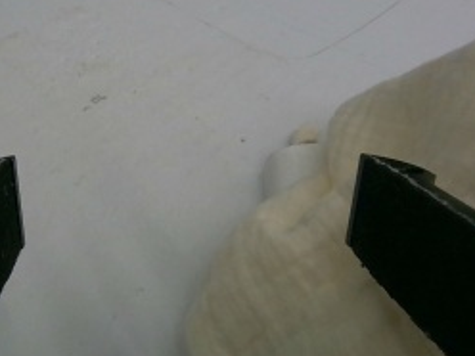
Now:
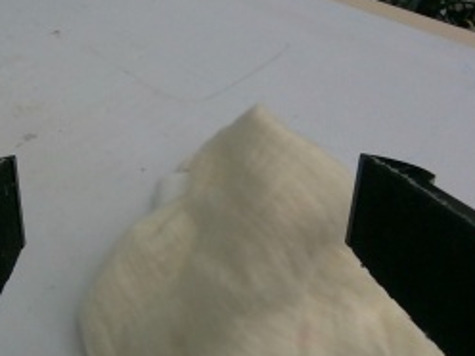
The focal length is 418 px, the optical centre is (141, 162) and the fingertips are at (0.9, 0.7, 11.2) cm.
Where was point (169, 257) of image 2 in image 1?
[320, 260]
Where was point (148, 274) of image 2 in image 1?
[290, 284]
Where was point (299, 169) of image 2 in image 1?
out of view
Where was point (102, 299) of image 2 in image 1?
[221, 315]
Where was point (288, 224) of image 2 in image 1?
out of view
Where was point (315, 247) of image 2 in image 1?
out of view
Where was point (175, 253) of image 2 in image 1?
[328, 255]
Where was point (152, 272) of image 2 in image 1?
[295, 281]
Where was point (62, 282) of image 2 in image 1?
[155, 283]
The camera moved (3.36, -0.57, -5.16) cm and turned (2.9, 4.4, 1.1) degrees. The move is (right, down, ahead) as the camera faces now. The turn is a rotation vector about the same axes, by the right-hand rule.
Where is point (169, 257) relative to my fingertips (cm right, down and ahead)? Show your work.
In image 1: (320, 260)
Lens distortion: small
With the camera's turn undone = (320, 260) rotated by (-2.9, -4.4, -1.1) degrees = (287, 276)
Disparity in x = 287 − 169 = 118 px
Pixels from centre = 287 − 141 = 146 px
Depth = (focal length × move right − pixels from centre × move ahead) ÷ disparity = (418 × 3.36 − 146 × (-5.16)) ÷ 118 = (1404.48 − (-753.36)) ÷ 118 = 2157.84 ÷ 118 = 18.3 cm
Right of the camera = (x − centre x) × depth ÷ focal length = (169 − 141) × 18.3 ÷ 418 = 1.2 cm
Down from the camera = (y − centre y) × depth ÷ focal length = (257 − 162) × 18.3 ÷ 418 = 4.2 cm
From the fingertips = (right, down, depth) − fingertips = (1.2, 4.2, 18.3) − (0.9, 0.7, 11.2) = (0.3, 3.5, 7.1) cm
Between the fingers? no
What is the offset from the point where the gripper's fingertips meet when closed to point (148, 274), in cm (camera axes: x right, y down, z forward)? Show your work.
In image 1: (290, 284)
Lens distortion: small
With the camera's turn undone = (290, 284) rotated by (-2.9, -4.4, -1.1) degrees = (259, 301)
Disparity in x = 259 − 148 = 111 px
Pixels from centre = 259 − 141 = 118 px
Depth = (focal length × move right − pixels from centre × move ahead) ÷ disparity = (418 × 3.36 − 118 × (-5.16)) ÷ 111 = (1404.48 − (-608.88)) ÷ 111 = 2013.36 ÷ 111 = 18.1 cm
Right of the camera = (x − centre x) × depth ÷ focal length = (148 − 141) × 18.1 ÷ 418 = 0.3 cm
Down from the camera = (y − centre y) × depth ÷ focal length = (274 − 162) × 18.1 ÷ 418 = 4.8 cm
From the fingertips = (right, down, depth) − fingertips = (0.3, 4.8, 18.1) − (0.9, 0.7, 11.2) = (-0.6, 4.1, 6.9) cm
Between the fingers? no
